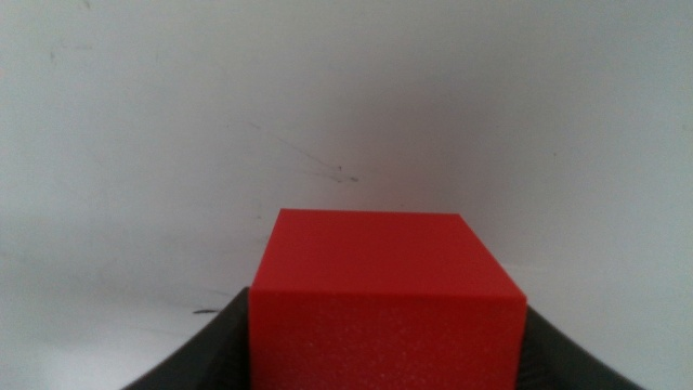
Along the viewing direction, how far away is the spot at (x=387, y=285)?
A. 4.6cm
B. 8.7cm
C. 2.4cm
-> B
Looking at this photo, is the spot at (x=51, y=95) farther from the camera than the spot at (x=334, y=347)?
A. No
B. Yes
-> B
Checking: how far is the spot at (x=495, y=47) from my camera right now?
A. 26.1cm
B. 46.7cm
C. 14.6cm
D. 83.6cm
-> C
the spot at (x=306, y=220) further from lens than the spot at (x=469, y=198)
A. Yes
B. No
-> B
